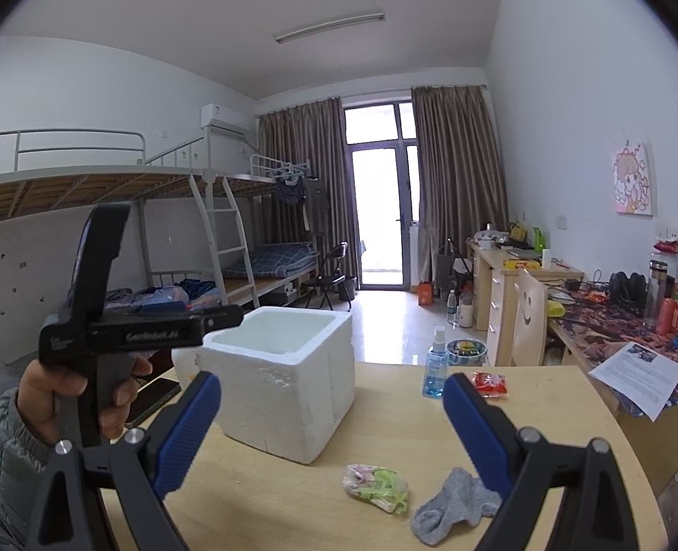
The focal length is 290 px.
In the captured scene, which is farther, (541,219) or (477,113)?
(477,113)

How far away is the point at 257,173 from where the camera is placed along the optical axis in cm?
287.4

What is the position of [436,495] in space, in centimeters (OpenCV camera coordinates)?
(11.7, 25.4, 25.2)

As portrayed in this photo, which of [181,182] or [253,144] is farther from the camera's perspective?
[253,144]

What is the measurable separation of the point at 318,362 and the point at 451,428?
0.234 meters

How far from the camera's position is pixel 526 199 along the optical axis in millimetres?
2333

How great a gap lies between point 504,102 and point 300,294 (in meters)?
3.400

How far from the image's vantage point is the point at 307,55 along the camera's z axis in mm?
2755

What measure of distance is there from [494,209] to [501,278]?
2050 millimetres

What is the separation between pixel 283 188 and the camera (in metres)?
2.953

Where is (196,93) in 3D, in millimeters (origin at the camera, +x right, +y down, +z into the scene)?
(-1726, -2290, 2732)

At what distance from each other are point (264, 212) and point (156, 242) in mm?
1924

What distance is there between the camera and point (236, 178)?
7.419ft

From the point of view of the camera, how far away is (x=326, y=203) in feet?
12.444

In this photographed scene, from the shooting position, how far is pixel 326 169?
3.728 m

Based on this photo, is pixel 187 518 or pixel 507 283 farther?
pixel 507 283

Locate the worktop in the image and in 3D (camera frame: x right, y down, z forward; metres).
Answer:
(283,529), at (-0.059, 0.273, 0.219)

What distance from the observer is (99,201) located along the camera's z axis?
1.729 metres
